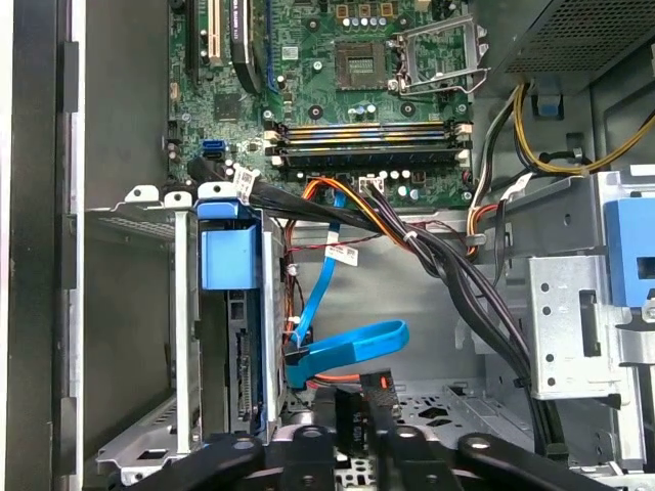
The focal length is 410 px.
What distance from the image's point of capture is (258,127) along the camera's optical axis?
328 mm

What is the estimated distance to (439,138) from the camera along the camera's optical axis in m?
0.320

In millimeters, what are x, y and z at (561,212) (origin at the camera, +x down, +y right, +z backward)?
(-20, 121, -207)

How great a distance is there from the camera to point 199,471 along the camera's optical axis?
0.094 m

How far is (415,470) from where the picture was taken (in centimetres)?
9.3

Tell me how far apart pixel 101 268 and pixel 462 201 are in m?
0.260

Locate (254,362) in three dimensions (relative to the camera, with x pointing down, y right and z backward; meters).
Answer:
(0.051, -0.033, -0.187)

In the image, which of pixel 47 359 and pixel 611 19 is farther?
pixel 611 19

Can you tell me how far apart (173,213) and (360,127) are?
0.596 ft

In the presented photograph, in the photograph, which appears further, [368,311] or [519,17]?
[368,311]

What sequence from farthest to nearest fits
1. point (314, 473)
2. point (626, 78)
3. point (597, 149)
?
1. point (597, 149)
2. point (626, 78)
3. point (314, 473)

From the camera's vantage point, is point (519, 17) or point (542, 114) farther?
point (542, 114)

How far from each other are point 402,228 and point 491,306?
0.073 metres

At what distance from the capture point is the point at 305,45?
0.333m

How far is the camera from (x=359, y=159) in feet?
0.999

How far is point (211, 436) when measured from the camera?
17.6 cm

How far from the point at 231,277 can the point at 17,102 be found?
0.375 feet

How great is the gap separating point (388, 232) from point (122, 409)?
19.3cm

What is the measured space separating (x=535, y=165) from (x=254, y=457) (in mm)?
283

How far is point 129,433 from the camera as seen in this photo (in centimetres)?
21.2

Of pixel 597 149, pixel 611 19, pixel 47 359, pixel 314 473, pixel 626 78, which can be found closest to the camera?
pixel 314 473

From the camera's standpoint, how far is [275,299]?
0.664 ft

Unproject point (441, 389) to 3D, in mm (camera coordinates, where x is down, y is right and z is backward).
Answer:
(111, 93, -326)
